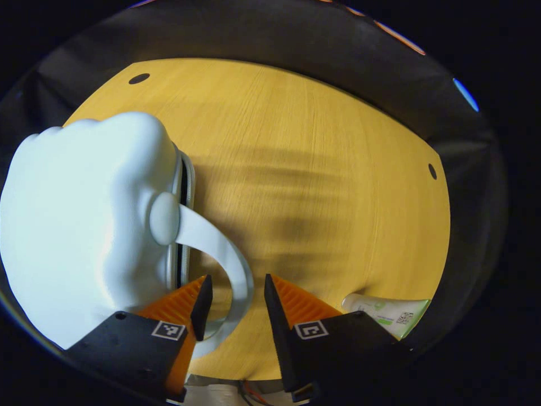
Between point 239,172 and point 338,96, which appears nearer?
point 239,172

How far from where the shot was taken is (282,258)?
21.9 cm

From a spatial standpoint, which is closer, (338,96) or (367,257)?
(367,257)

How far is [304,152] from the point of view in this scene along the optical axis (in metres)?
0.266

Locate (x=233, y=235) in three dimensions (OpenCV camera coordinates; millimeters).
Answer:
(-45, 45, 214)

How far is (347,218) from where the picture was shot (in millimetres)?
255

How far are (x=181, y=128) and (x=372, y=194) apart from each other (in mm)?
335

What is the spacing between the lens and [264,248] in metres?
0.218

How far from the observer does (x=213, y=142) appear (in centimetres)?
23.8

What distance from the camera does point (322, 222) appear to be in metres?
0.244

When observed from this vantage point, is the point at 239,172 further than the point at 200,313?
Yes

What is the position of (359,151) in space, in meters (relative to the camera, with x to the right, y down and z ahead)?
(0.170, -0.107, 0.297)

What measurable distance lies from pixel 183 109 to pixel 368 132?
36.8 cm

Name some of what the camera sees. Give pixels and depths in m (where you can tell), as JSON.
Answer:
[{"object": "white suitcase", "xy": [80, 225]}, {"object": "counter", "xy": [305, 169], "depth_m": 0.259}, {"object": "pale green-and-white tube", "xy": [387, 314]}]

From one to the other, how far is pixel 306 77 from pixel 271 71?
0.295ft

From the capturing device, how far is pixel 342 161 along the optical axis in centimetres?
27.9

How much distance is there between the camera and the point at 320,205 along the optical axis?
0.818ft

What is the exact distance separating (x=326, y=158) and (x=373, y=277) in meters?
0.234
